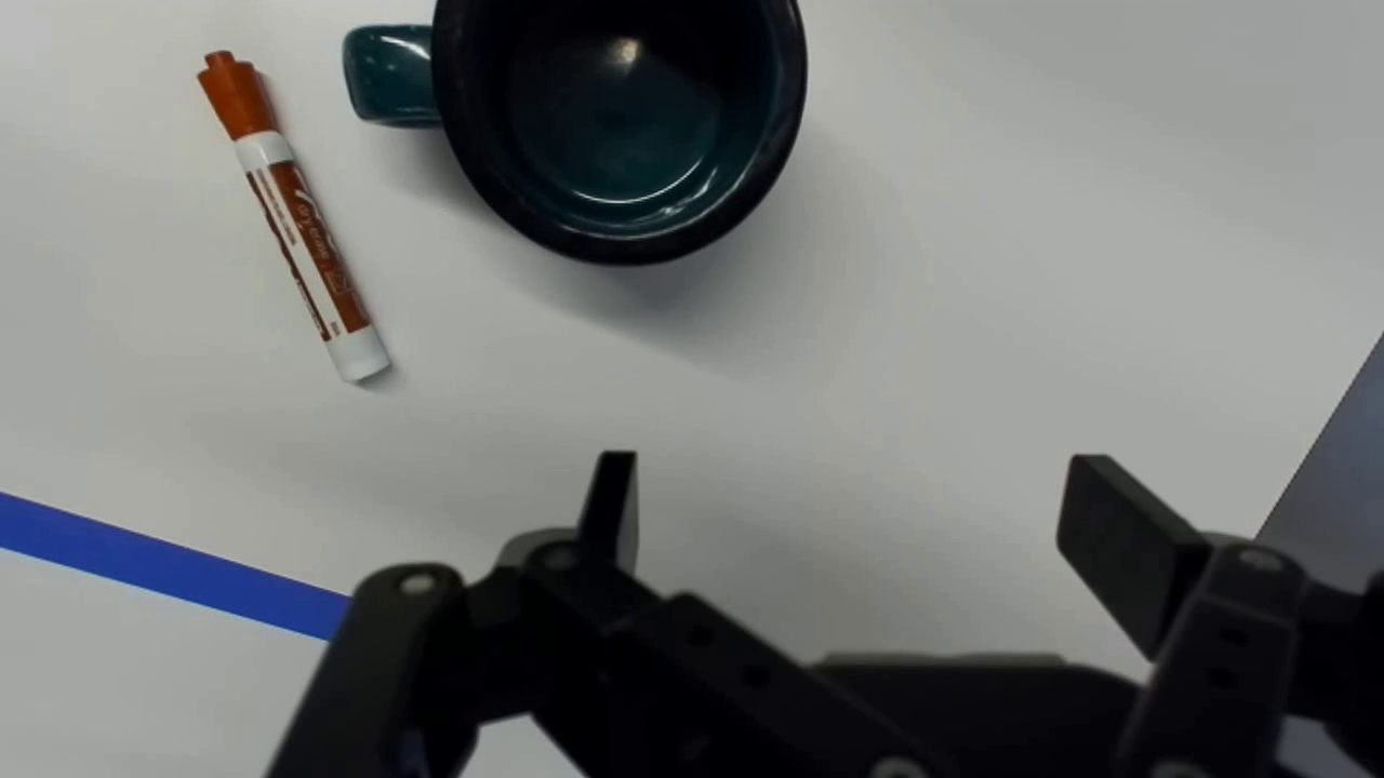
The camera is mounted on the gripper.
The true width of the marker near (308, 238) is 1.8 centimetres.
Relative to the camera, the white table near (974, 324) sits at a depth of 34.0 centimetres.
